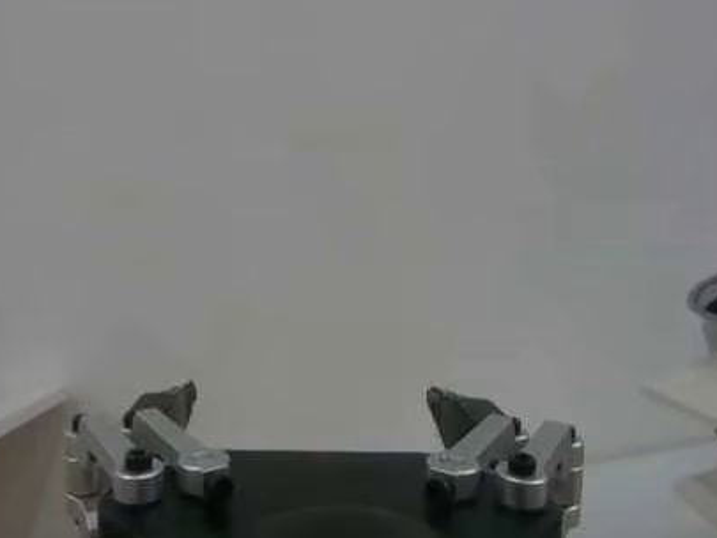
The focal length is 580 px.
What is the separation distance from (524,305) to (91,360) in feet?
1.658

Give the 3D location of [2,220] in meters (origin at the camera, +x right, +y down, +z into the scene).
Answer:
(-0.436, -0.059, 0.664)

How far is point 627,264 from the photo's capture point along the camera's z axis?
64.1cm

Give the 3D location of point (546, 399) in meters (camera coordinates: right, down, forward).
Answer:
(0.199, 0.139, 0.655)

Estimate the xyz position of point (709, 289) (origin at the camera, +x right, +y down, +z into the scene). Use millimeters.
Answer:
(227, 13, 407)

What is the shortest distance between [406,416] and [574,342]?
197mm

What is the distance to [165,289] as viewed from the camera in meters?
0.665

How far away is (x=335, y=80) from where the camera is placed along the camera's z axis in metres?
0.639

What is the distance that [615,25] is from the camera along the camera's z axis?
622 mm

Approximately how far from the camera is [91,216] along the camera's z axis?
0.660m

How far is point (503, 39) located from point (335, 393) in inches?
16.73

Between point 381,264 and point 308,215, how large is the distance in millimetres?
98

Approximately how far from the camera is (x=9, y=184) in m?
0.661

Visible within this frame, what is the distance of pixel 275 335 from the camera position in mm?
664

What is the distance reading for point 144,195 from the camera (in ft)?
2.154

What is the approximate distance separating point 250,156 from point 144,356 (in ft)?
0.879

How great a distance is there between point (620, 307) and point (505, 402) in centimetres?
15.6

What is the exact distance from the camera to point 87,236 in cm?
66.3
